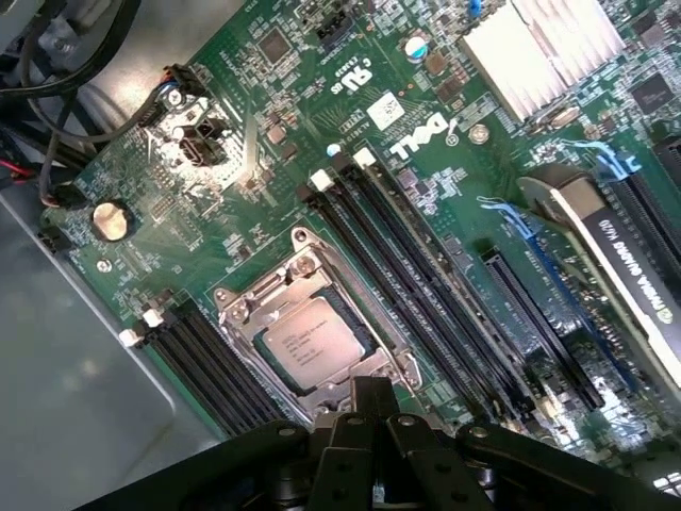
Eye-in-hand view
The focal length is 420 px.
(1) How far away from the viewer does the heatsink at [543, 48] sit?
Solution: 16 centimetres.
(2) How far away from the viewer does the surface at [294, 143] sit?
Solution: 20 centimetres.
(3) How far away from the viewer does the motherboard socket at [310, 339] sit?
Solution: 21 centimetres.
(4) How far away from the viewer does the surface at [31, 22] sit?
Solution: 20 centimetres.
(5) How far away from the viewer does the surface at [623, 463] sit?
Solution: 21 centimetres.
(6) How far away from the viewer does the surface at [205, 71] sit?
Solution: 19 centimetres.
